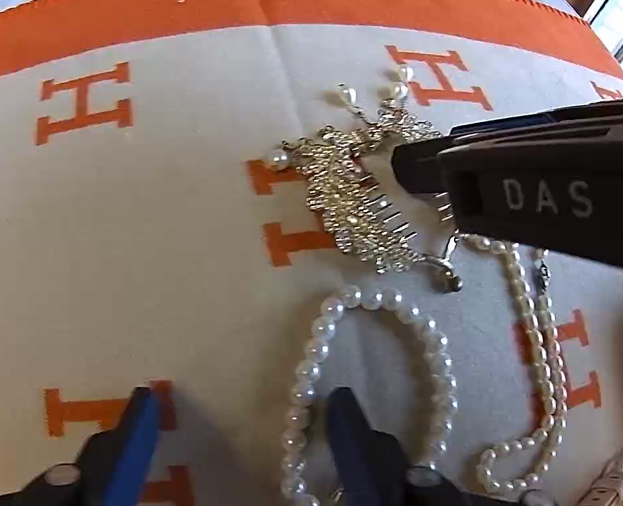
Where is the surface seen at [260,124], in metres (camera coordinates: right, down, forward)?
(-0.019, -0.052, 0.159)

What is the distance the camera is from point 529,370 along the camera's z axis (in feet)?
0.46

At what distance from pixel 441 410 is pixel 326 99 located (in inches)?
5.18

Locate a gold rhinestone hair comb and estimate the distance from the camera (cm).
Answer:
(362,192), 15.4 cm

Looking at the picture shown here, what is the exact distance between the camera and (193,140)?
0.15 m

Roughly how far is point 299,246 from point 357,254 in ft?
0.07

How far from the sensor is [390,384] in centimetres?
12.9

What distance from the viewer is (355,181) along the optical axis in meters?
0.15

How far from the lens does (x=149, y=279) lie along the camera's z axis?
0.13 meters

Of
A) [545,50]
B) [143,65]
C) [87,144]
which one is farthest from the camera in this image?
[545,50]

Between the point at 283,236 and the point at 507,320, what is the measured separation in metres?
0.09

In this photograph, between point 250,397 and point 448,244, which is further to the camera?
point 448,244

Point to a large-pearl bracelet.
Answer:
(372, 397)

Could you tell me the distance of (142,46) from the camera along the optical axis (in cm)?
17.0

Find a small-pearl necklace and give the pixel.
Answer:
(537, 377)

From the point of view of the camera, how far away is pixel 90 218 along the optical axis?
0.13m

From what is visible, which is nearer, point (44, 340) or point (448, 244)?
point (44, 340)

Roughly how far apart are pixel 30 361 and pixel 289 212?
106mm

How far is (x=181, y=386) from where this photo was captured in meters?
0.12

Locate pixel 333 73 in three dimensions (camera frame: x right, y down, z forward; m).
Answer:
(0.013, -0.084, 0.177)
